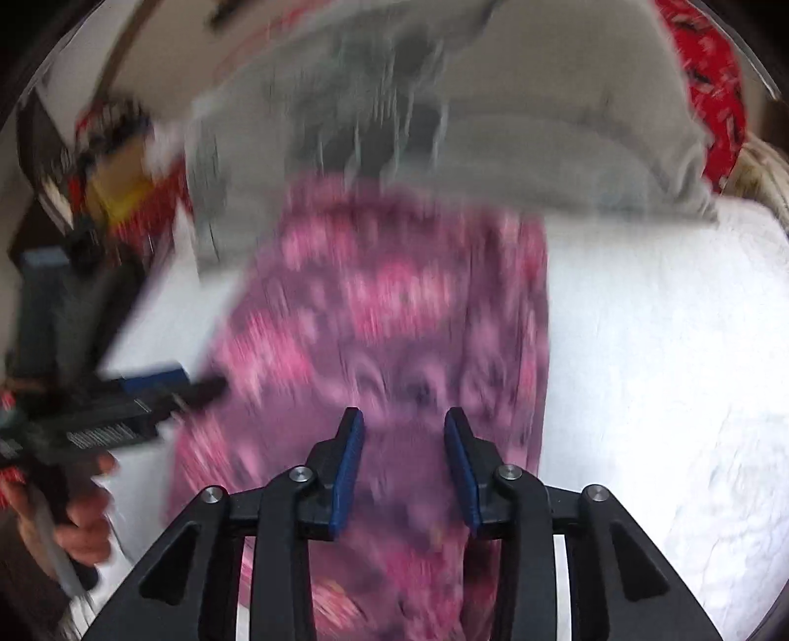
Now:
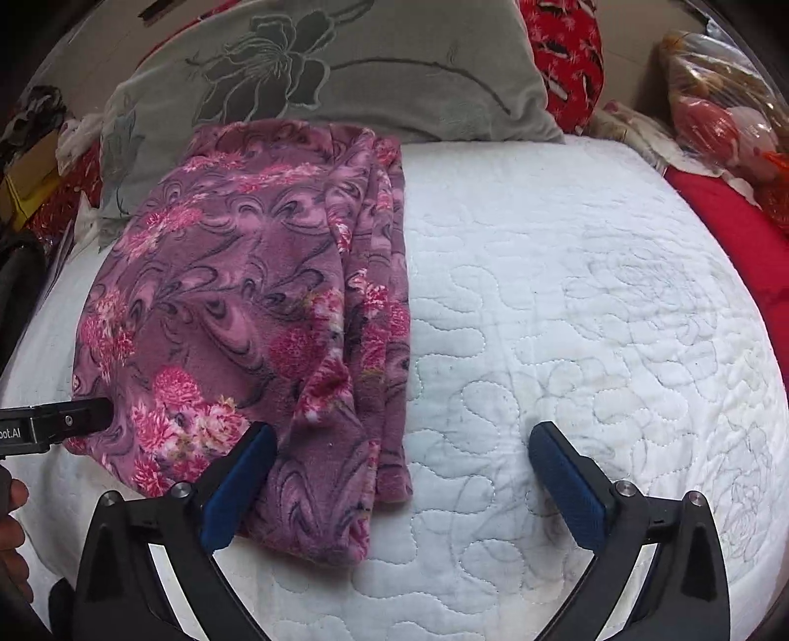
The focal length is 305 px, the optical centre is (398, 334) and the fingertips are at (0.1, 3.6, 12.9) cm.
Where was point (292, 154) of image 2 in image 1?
[415, 251]
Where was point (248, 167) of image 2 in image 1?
[363, 260]
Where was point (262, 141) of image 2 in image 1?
[375, 221]
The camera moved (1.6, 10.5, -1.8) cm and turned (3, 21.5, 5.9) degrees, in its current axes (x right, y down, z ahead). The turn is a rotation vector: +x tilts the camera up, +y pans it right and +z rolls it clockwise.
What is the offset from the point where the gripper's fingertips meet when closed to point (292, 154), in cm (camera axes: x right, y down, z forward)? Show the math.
Same point in image 1: (415, 251)
Lens distortion: too large to triangulate
Estimated depth ≈ 19.7 cm
Right of the camera ≈ -8.3 cm
Down from the camera ≈ -14.1 cm
From the fingertips = (right, down, depth) − fingertips = (-8.3, -14.1, 19.7) − (0.1, 3.6, 12.9) = (-8.4, -17.7, 6.8) cm
Is that point where the fingertips would close? no
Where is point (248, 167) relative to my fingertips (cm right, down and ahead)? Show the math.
Same point in image 1: (363, 260)
Lens distortion: too large to triangulate
Estimated depth ≈ 18.8 cm
Right of the camera ≈ -11.6 cm
Down from the camera ≈ -12.9 cm
From the fingertips = (right, down, depth) − fingertips = (-11.6, -12.9, 18.8) − (0.1, 3.6, 12.9) = (-11.7, -16.5, 5.9) cm
Is that point where the fingertips would close? no
